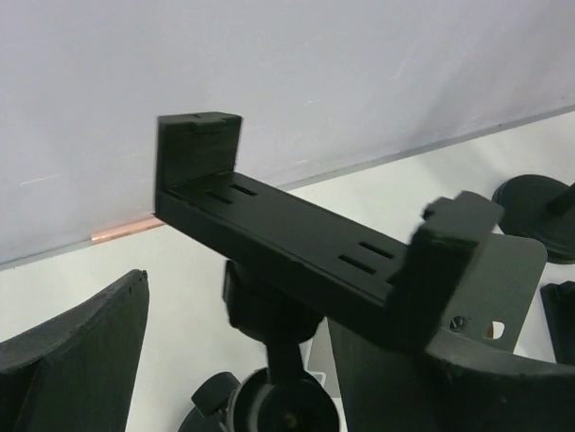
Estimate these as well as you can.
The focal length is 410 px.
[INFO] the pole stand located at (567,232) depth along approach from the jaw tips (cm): 18.4
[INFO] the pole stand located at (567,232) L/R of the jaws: right
